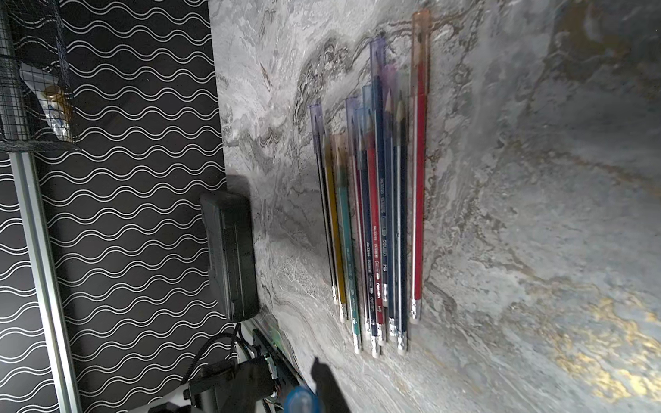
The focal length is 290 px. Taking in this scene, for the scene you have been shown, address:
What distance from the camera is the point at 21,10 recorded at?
481 millimetres

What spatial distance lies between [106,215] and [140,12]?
0.425m

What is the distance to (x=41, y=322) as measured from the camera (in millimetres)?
508

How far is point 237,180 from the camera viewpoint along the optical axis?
587mm

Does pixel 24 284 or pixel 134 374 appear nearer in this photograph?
pixel 24 284

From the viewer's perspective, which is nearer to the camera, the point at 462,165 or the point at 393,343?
the point at 462,165

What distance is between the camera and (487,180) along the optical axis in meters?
0.175

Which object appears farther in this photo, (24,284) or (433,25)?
(24,284)

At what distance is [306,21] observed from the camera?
12.01 inches

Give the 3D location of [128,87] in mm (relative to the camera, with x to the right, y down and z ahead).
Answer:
(-448, -247, 591)

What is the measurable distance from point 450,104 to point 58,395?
84.5cm

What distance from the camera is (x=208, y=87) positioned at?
0.686m

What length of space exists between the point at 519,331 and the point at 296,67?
30.1 centimetres

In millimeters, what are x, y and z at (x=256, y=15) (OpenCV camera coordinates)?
(-107, -252, 409)

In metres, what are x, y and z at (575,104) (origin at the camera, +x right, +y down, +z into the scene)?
(0.103, -0.040, 0.143)

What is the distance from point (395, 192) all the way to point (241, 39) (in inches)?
15.62

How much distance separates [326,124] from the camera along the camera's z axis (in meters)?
0.296

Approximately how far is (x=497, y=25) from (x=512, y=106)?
0.129ft

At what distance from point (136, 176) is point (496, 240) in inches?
27.22

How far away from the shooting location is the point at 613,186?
0.136 m

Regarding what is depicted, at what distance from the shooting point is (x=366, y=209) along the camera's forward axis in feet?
0.839

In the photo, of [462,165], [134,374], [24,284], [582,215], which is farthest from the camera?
[134,374]

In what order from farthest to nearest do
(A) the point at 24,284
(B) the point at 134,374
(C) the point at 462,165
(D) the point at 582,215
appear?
1. (B) the point at 134,374
2. (A) the point at 24,284
3. (C) the point at 462,165
4. (D) the point at 582,215
